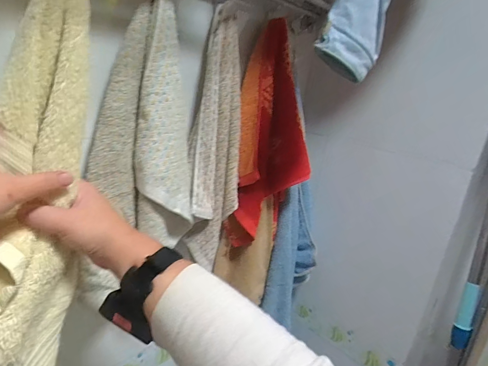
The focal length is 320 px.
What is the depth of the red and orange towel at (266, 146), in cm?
61.3
